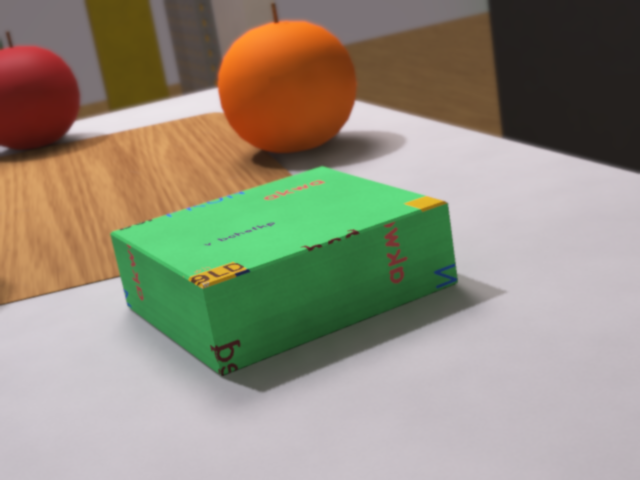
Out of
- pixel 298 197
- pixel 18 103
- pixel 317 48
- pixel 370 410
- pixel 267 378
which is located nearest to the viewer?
pixel 370 410

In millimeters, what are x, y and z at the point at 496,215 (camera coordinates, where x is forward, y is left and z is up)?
(389, -66, 9)

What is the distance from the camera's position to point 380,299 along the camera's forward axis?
1.038ft

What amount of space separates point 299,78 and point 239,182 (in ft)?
0.188

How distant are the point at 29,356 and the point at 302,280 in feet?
0.318

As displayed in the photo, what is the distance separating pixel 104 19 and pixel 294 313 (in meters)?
3.081

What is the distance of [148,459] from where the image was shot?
0.257 meters

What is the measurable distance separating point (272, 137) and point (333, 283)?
0.695ft

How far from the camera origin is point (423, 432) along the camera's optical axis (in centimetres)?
24.7

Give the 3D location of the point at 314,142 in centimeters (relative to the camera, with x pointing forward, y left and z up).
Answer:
(51.5, 0.3, 4.9)

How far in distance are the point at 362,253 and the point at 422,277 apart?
0.97 inches

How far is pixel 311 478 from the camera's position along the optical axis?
23.6 cm

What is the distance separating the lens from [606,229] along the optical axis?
0.356m

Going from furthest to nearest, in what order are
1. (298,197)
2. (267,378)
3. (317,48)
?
(317,48) > (298,197) > (267,378)

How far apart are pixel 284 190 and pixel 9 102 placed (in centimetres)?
31.1

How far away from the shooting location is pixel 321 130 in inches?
20.02

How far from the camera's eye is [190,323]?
303 millimetres

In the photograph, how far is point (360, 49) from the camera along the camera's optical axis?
5213 mm

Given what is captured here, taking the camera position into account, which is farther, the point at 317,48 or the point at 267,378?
the point at 317,48

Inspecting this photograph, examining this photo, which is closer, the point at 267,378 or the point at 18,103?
the point at 267,378

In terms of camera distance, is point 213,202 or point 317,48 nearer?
point 213,202

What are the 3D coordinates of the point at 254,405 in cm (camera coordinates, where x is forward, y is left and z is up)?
(27.5, 1.7, -4.4)

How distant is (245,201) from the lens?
35.8 centimetres
